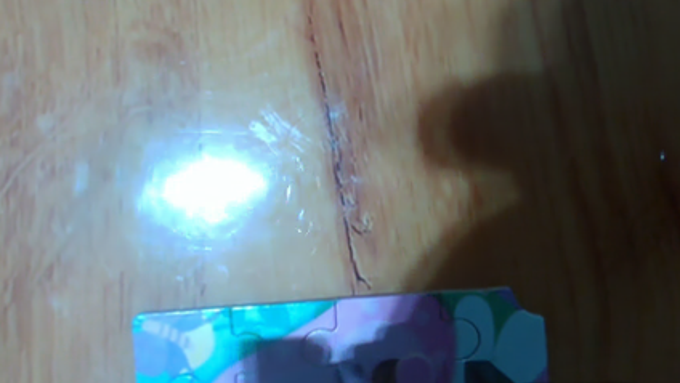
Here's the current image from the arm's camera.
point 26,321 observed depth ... 21.3 cm
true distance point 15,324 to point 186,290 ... 5.3 cm
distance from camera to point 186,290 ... 21.4 cm
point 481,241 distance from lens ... 21.6 cm
